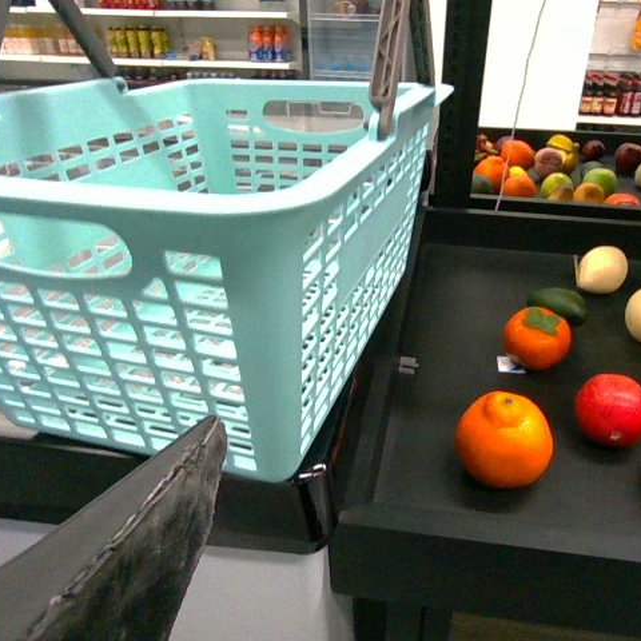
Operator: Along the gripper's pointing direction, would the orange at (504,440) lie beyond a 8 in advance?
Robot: Yes
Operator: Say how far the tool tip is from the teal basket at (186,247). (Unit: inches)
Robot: 5.8 in
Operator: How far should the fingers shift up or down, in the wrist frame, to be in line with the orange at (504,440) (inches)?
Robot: Down 10.1 in
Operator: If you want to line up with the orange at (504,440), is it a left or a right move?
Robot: Right
